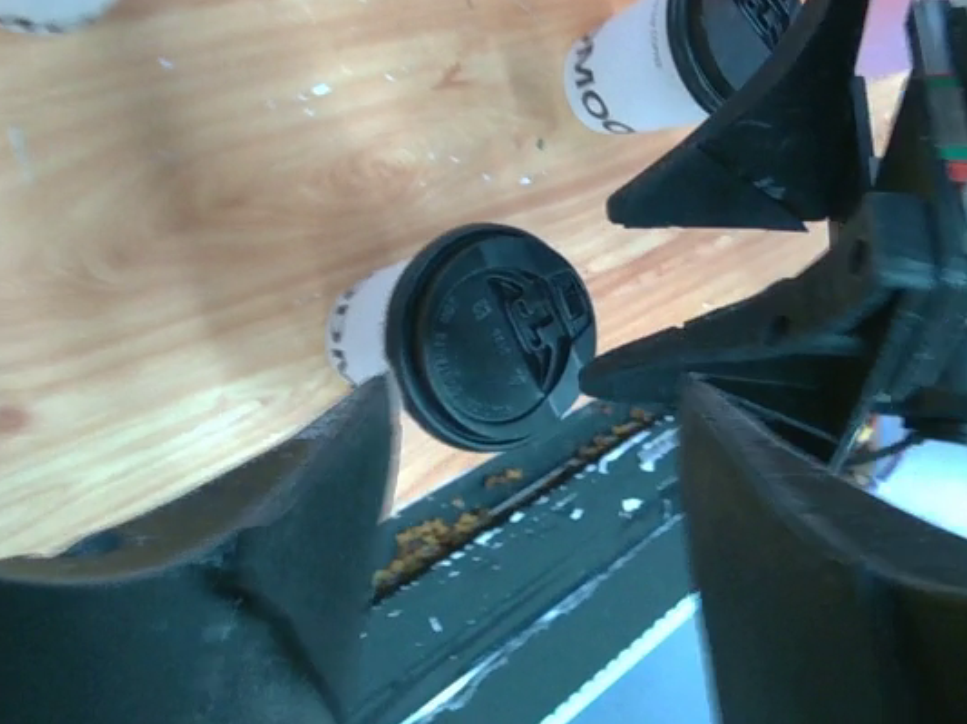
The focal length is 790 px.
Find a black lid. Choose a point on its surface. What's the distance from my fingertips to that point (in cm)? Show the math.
Where the fingertips would meet: pixel (534, 393), depth ≈ 14.9 cm
Black lid: pixel (487, 325), depth ≈ 29.8 cm
Forward = object depth - fingertip depth = 29.8 - 14.9 = 14.9 cm
Right of the fingertips ≈ -1.9 cm
Down from the fingertips ≈ -0.8 cm
Straight-line distance = √(forward² + right² + down²) = √(14.9² + (-1.9)² + (-0.8)²) = 15.0 cm
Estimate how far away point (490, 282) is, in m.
0.299
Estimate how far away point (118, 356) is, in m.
0.328
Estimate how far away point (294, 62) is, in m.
0.376
